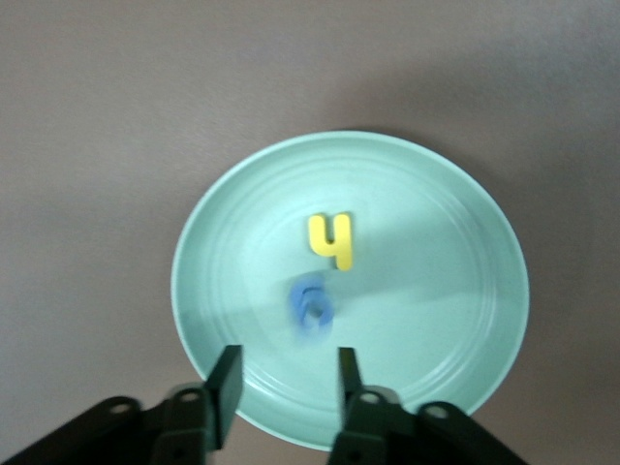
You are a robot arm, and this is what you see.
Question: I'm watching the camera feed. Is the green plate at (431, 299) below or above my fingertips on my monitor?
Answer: Above.

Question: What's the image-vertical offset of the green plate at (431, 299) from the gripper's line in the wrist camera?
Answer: 1.8 centimetres up.

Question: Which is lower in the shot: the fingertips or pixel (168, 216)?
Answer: The fingertips.

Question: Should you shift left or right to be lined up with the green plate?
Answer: Right.

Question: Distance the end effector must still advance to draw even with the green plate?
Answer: 6.5 centimetres.

